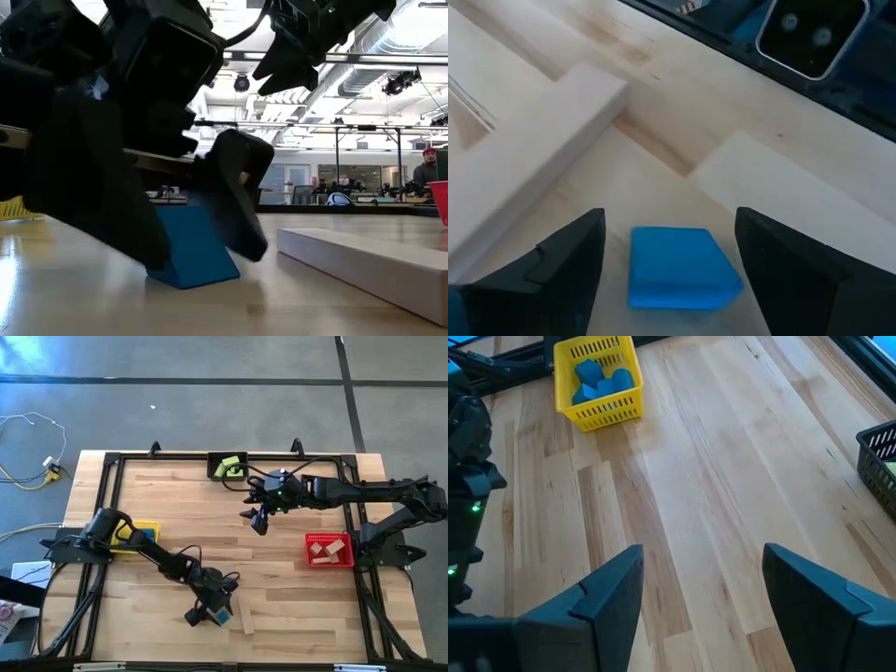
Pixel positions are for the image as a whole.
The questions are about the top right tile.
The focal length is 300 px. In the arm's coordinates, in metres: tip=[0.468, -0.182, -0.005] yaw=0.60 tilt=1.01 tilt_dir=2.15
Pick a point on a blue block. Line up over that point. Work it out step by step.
Blue block: at (680, 267)
Going straight down, the gripper lands at: (674, 223)
Error right in the image ≈ 0.000 m
Error up in the image ≈ -0.019 m
Image right, in the arm's axes = (cos(yaw), sin(yaw)) = (cos(0.60), sin(0.60)) = (0.825, 0.565)
Image up, in the arm's axes = (-sin(yaw), cos(yaw)) = (-0.565, 0.825)
Move = error right * image right + error up * image up = 0.000 * (0.825, 0.565) + (-0.019) * (-0.565, 0.825) = (0.011, -0.016) m
New position = tip + move = (0.468, -0.182) + (0.011, -0.016) = (0.479, -0.198) m
Distance to move = sqrt(0.011^2 + (-0.016)^2) = 0.019 m
Lined up before moving (within 0.02 m)? 0.019 < 0.02, so yes
